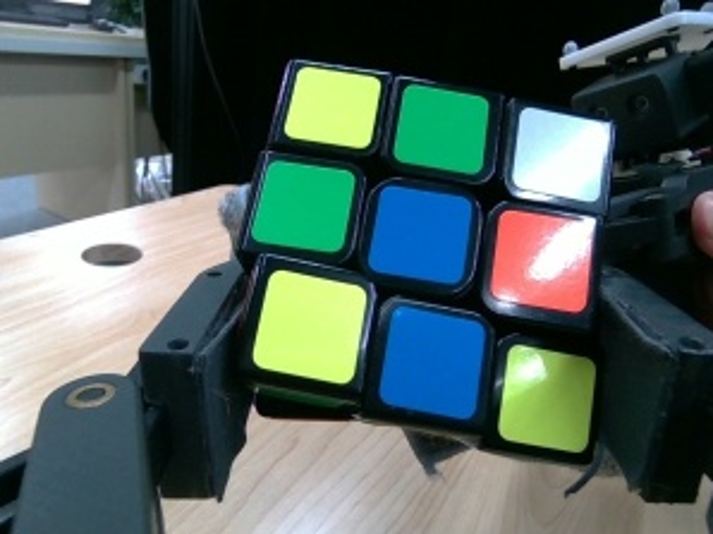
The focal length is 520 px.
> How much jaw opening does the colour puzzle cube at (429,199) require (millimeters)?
55 mm.
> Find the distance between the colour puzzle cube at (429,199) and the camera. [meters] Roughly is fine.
0.08 m.
